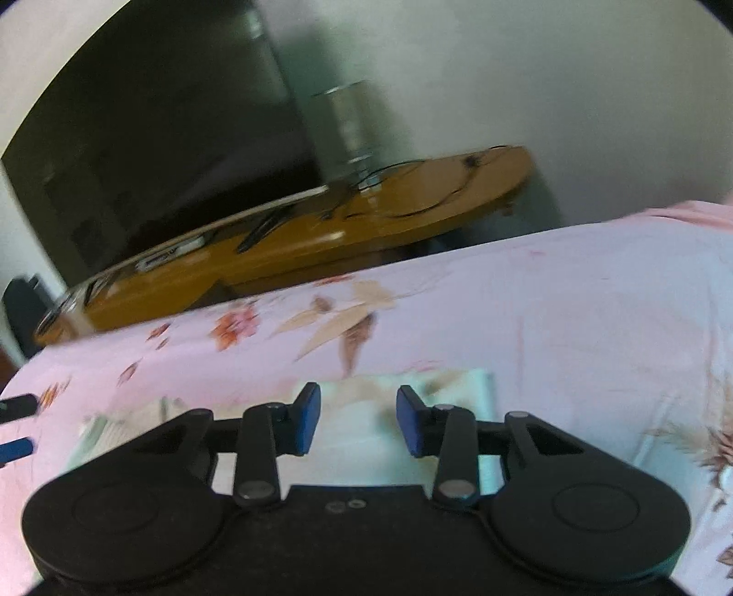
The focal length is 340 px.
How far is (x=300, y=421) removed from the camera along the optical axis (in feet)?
0.351

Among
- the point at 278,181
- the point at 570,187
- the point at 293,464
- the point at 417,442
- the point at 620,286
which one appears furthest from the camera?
the point at 570,187

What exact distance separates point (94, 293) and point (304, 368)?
47.93 inches

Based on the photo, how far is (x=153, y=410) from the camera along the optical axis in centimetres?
27.9

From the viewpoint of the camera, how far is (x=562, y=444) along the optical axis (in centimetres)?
7.1

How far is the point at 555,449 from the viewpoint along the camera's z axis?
0.237 feet

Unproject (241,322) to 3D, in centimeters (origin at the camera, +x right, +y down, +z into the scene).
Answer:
(-13.2, 1.0, 36.0)

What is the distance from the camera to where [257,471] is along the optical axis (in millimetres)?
63

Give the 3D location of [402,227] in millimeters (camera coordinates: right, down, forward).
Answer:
(73, -156, 604)

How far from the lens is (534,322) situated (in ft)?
0.778

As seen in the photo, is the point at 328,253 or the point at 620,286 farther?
the point at 328,253

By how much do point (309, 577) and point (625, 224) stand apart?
1.340ft

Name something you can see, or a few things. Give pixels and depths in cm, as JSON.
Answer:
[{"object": "pink flowered bed sheet", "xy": [573, 321], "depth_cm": 22.3}, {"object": "small pale garment", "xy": [367, 440], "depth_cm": 20.2}]

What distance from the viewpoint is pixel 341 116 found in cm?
72.8

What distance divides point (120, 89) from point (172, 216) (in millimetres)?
398

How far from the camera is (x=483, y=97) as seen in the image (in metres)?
0.743

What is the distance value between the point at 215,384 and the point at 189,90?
68.6 cm

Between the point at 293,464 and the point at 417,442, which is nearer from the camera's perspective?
the point at 417,442
